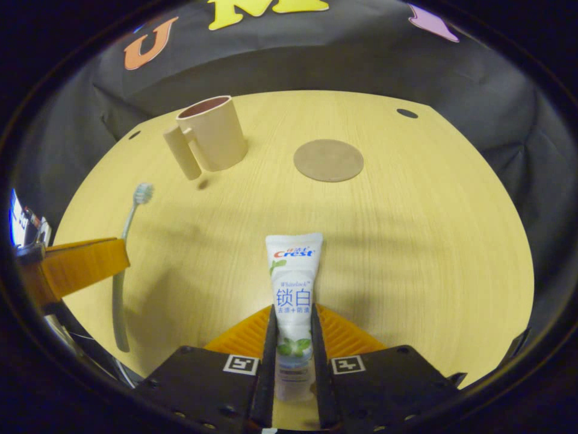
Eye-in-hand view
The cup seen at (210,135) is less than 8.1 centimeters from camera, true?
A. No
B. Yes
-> A
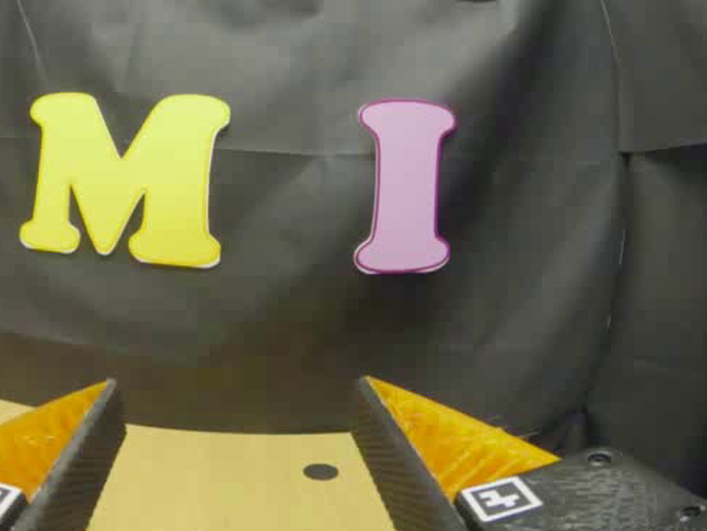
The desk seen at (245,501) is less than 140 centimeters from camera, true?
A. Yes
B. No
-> A
